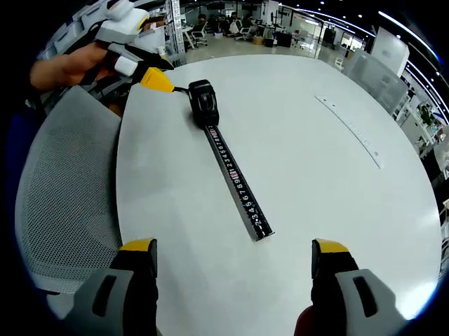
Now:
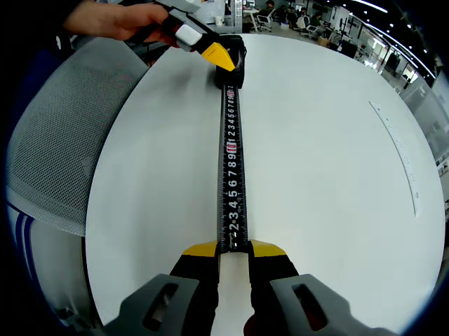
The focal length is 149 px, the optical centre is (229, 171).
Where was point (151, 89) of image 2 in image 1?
[136, 140]
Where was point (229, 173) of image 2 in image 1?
[240, 192]
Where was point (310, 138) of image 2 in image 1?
[280, 148]
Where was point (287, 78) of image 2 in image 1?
[247, 101]
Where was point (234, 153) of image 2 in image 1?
[238, 178]
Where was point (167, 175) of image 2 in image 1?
[195, 209]
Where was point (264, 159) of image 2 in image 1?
[256, 175]
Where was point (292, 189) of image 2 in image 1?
[282, 187]
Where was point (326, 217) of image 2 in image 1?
[309, 196]
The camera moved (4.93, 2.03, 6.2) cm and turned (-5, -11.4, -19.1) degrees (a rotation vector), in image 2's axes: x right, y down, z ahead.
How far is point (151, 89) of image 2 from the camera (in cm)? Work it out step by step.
In image 1: (136, 140)
Lens distortion: too large to triangulate
Depth ≈ 24.0 cm
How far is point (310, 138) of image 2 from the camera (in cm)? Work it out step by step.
In image 1: (280, 148)
Lens distortion: too large to triangulate
Depth ≈ 17.0 cm
